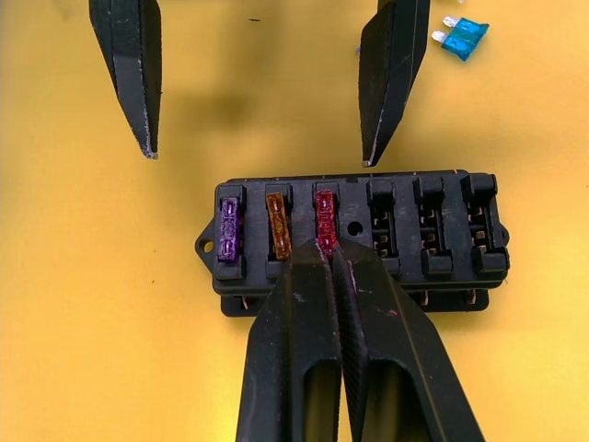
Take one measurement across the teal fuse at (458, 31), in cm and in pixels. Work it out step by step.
Actual size: about 1.8 cm
Opposite edges: (444, 22), (478, 44)
Apparent size = sqrt((478 - 444)^2 + (44 - 22)^2) = 40 px
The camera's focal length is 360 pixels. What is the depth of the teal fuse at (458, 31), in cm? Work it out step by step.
Distance from the camera = focal length * actual size / apparent size = 360 * 1.8 / 40 = 16.2 cm
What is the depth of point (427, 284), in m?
0.109
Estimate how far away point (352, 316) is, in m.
0.067
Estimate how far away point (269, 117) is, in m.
0.152
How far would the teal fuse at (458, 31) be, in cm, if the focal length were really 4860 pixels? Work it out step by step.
Distance from the camera = focal length * actual size / apparent size = 4860 * 1.8 / 40 = 218.7 cm
